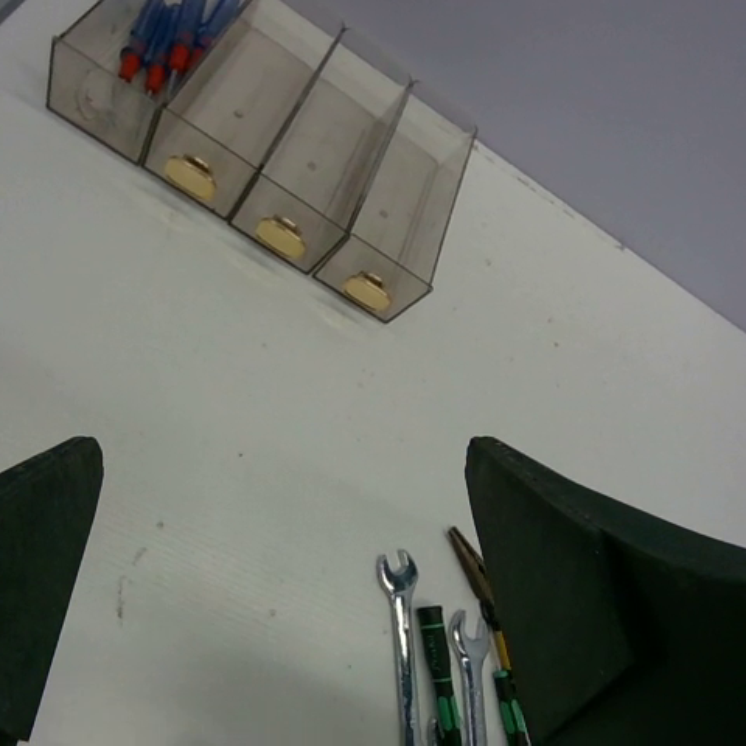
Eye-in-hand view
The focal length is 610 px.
[request] In the approach direction, what's the distance between the fingertips and the wrench located at x=473, y=648?
[reply] 4.7 cm.
[request] Tell me if the wrench located at x=473, y=648 is further right than the fingers. True or false?
[reply] True.
